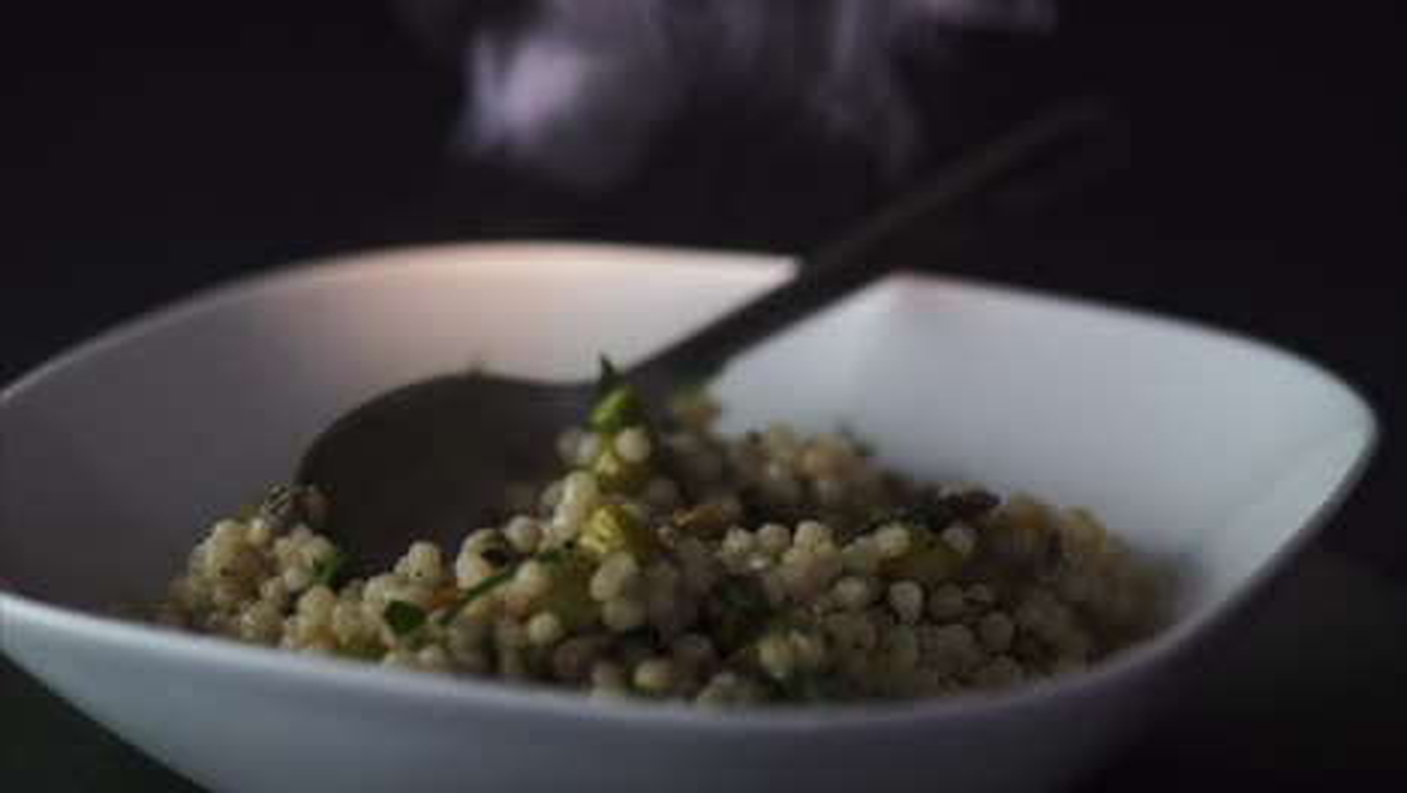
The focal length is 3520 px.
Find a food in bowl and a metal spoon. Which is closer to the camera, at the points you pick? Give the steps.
Food in bowl: at (695, 572), depth ≈ 49.2 cm
Metal spoon: at (515, 419), depth ≈ 61.4 cm
Depths: 49.2 < 61.4
Answer: food in bowl
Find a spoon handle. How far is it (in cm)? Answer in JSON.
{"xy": [873, 235], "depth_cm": 67.4}
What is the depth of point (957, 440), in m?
0.652
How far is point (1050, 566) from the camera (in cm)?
56.1
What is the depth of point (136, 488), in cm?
60.1
